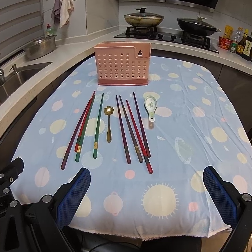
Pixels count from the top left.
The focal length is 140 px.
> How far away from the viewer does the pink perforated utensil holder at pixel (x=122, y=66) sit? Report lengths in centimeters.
About 43 cm.
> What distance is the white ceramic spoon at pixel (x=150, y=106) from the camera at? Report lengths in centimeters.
About 39 cm.
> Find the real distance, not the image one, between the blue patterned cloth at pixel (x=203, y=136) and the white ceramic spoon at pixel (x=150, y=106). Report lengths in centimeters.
About 17 cm.
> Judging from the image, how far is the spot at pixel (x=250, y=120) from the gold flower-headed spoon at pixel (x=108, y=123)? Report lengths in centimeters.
About 118 cm.
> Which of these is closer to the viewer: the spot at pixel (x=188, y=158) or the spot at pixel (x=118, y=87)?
The spot at pixel (x=188, y=158).
